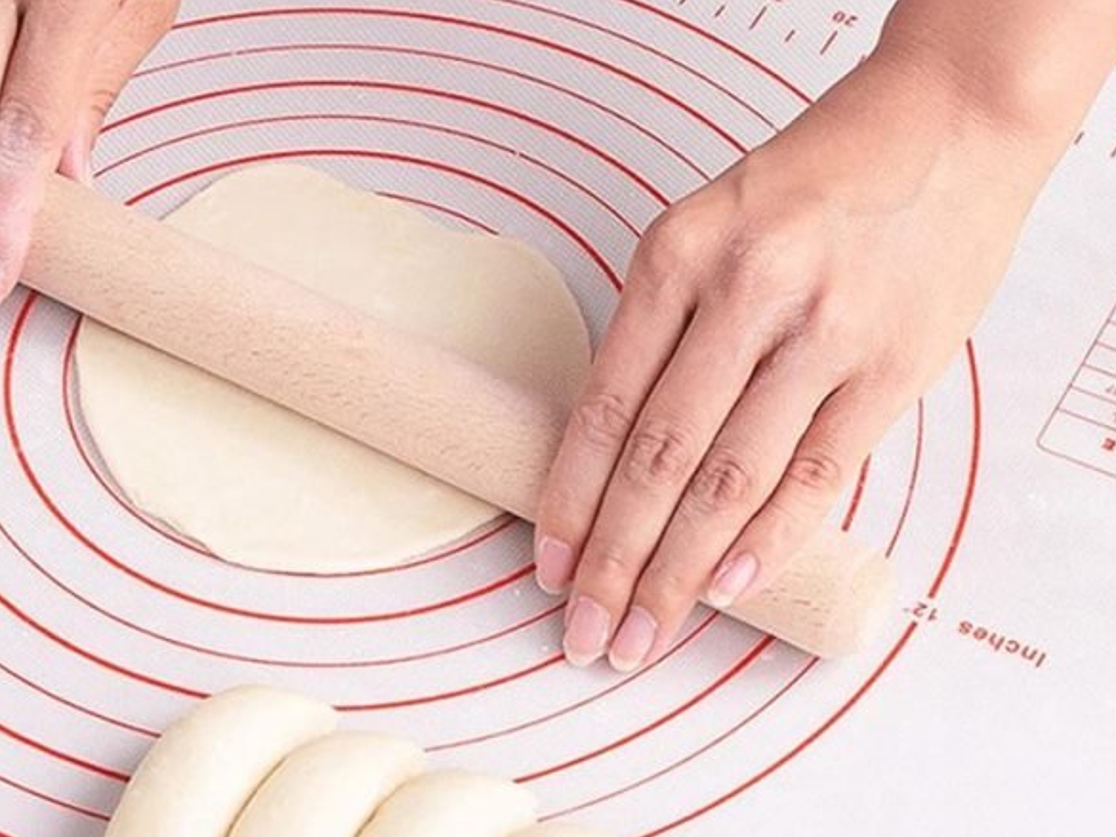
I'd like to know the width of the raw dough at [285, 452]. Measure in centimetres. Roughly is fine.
I'd put it at 11 centimetres.
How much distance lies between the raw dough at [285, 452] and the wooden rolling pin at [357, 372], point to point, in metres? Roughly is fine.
About 0.03 metres.
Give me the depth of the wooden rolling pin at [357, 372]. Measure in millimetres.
That's 922 millimetres.
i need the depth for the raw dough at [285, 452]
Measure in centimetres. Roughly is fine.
I'd say 94 centimetres.
